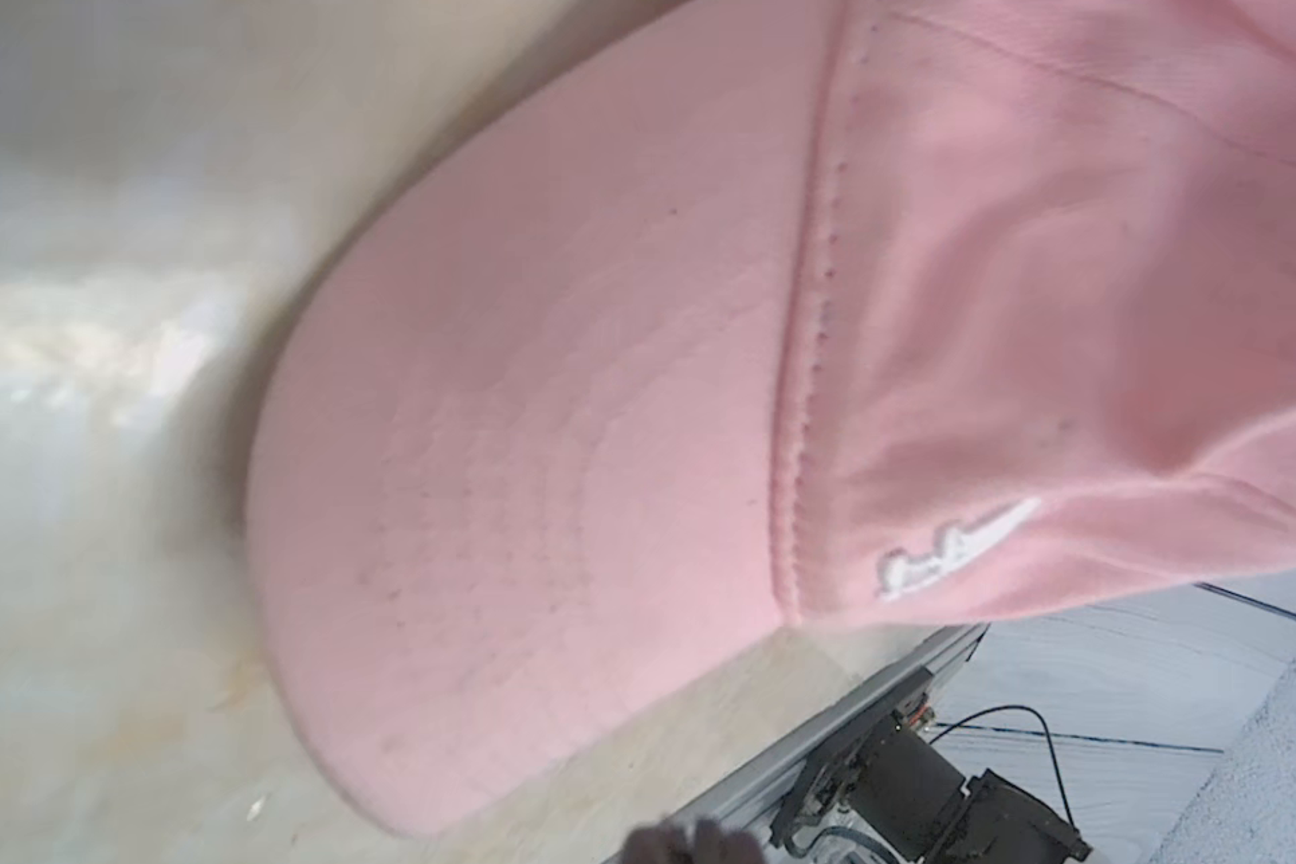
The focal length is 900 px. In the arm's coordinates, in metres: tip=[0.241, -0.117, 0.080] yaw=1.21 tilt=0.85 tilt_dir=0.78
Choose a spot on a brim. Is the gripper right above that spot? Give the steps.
Brim: at (513, 480)
Where the gripper would land: (404, 563)
Offset right in the image ≈ 0.016 m
Offset up in the image ≈ 0.006 m
Image right, in the arm's axes = (cos(yaw), sin(yaw)) = (cos(1.21), sin(1.21)) = (0.353, 0.936)
Image up, in the arm's axes = (-sin(yaw), cos(yaw)) = (-0.936, 0.353)
Move = offset right × image right + offset up × image up = 0.016 × (0.353, 0.936) + 0.006 × (-0.936, 0.353) = (0.000, 0.017) m
Target = tip + move = (0.241, -0.117) + (0.000, 0.017) = (0.241, -0.100) m
Length of the move = √(0.000² + 0.017²) = 0.017 m
Lined up (within 0.02 m)? 0.017 < 0.02, so yes
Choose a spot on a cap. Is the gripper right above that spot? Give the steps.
Cap: at (1084, 240)
Where the gripper would land: (404, 563)
Offset right in the image ≈ 0.086 m
Offset up in the image ≈ 0.025 m
Image right, in the arm's axes = (cos(yaw), sin(yaw)) = (cos(1.21), sin(1.21)) = (0.353, 0.936)
Image up, in the arm's axes = (-sin(yaw), cos(yaw)) = (-0.936, 0.353)
Move = offset right × image right + offset up × image up = 0.086 × (0.353, 0.936) + 0.025 × (-0.936, 0.353) = (0.007, 0.089) m
Target = tip + move = (0.241, -0.117) + (0.007, 0.089) = (0.248, -0.028) m
Length of the move = √(0.007² + 0.089²) = 0.089 m
Lined up (within 0.02 m)? 0.089 ≥ 0.02, so no
